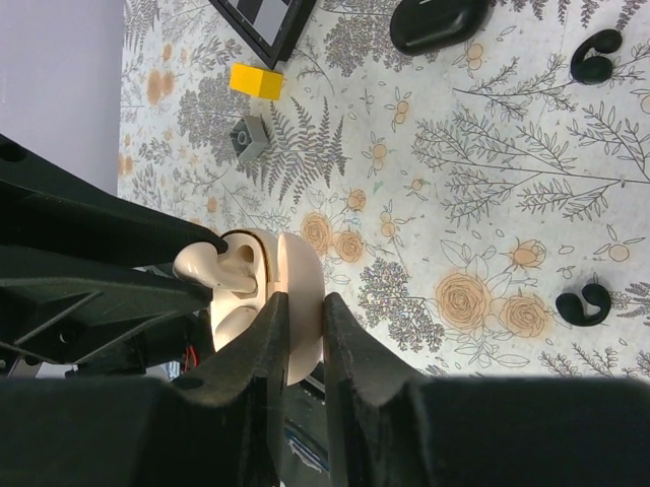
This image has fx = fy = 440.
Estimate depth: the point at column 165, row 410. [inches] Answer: 1.3
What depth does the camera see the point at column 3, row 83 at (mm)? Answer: 604
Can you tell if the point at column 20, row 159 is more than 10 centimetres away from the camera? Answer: Yes.
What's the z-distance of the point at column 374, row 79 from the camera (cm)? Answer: 34.3
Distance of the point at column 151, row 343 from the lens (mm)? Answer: 523
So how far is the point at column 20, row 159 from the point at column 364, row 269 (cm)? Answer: 25.9
